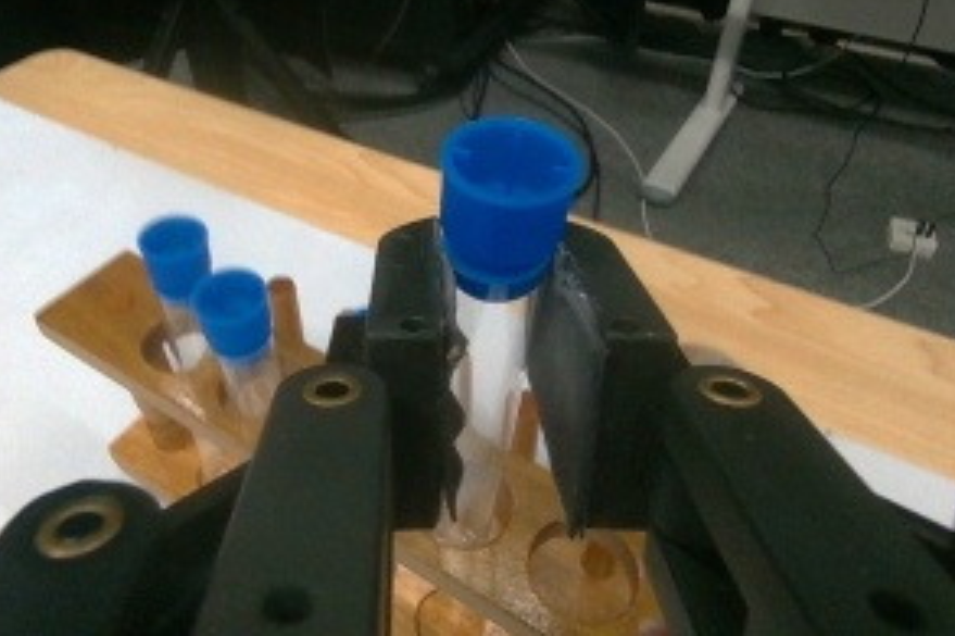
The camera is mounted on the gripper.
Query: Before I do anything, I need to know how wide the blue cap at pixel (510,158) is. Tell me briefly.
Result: To grasp the blue cap at pixel (510,158), the gripper must open about 1.2 centimeters.
